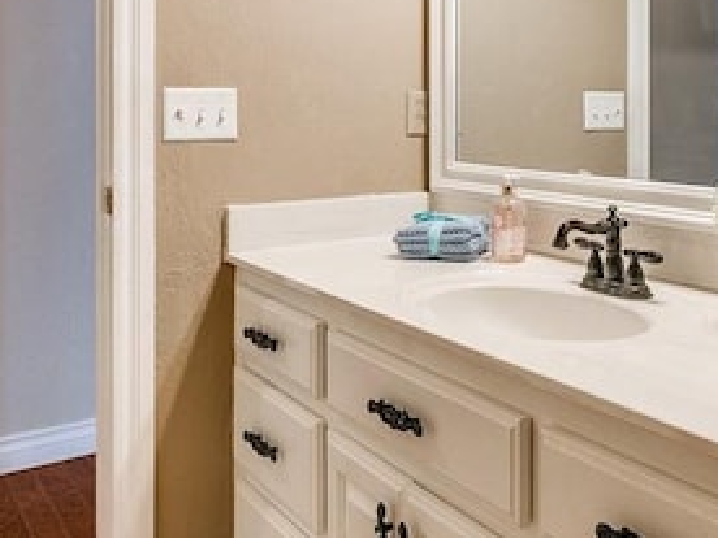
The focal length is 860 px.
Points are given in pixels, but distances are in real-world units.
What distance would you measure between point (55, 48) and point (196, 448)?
1.41m

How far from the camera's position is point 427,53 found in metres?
2.16

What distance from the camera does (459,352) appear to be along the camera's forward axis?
1215 millimetres

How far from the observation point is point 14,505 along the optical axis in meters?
2.65

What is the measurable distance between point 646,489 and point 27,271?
89.4 inches

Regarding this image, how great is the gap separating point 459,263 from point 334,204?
41 centimetres

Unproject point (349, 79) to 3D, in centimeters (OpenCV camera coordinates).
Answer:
(-2, -46, 206)

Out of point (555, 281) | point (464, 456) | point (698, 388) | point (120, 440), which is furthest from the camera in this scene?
point (120, 440)

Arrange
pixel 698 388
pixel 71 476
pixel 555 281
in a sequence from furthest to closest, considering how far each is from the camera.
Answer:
pixel 71 476
pixel 555 281
pixel 698 388

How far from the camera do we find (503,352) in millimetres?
1158

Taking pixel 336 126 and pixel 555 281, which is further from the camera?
pixel 336 126

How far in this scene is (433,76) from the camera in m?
2.15

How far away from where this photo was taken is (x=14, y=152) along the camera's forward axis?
2.70 meters

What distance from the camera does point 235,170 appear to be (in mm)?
1949

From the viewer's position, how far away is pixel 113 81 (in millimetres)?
1782

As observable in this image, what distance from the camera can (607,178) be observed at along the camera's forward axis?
1771 millimetres

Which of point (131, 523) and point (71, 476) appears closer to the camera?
point (131, 523)

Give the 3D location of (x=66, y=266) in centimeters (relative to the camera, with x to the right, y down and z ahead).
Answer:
(-91, -2, 285)

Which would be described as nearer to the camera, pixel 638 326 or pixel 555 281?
pixel 638 326

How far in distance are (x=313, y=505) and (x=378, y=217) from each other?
0.73 m

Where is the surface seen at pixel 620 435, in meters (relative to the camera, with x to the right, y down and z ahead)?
(0.30, 0.18, 1.00)

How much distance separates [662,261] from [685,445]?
2.08 ft

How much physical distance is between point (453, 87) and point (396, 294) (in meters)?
0.81
